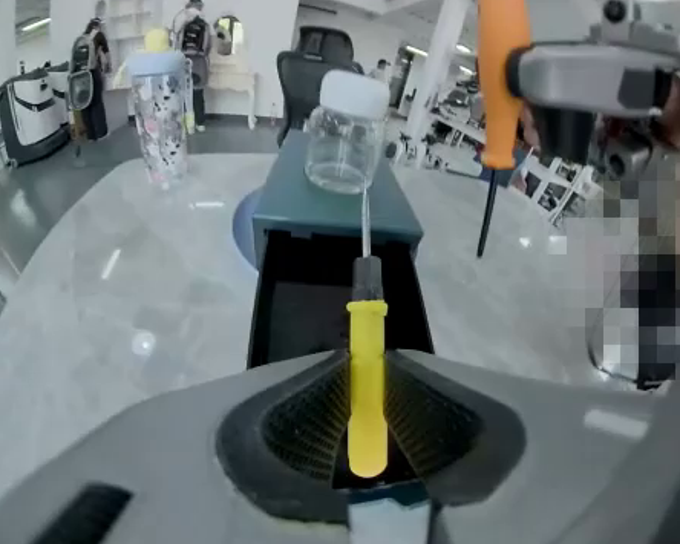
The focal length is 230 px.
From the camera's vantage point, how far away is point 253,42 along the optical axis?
2.097m

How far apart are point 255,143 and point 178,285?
280.2 centimetres

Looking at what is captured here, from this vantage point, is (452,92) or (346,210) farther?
(452,92)

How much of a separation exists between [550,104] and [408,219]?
0.159m

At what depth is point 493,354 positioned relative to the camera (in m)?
0.246

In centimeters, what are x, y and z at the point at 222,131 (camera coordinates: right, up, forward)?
(-159.6, 179.4, 255.2)

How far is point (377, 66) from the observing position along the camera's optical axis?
3.355m

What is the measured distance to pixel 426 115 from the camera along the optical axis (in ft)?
8.370

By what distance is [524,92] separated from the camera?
6.0 cm

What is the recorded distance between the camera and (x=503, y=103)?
72mm

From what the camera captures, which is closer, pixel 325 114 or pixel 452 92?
pixel 325 114

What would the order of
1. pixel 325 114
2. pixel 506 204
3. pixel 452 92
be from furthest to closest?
pixel 452 92 > pixel 506 204 > pixel 325 114

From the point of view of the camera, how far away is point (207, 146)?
2.176 meters

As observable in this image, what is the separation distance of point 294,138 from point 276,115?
347.3 cm

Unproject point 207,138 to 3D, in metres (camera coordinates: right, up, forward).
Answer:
(-1.642, 1.539, 2.320)

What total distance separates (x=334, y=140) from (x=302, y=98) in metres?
1.244

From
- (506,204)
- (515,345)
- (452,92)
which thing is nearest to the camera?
(515,345)

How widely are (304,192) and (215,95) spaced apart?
12.031 feet

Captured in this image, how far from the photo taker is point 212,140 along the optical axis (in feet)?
7.562

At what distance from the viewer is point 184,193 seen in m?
0.325

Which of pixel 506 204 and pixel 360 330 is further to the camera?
pixel 506 204

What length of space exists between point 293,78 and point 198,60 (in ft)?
6.961

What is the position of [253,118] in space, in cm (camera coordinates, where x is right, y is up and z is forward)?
(-126.5, 209.0, 272.1)
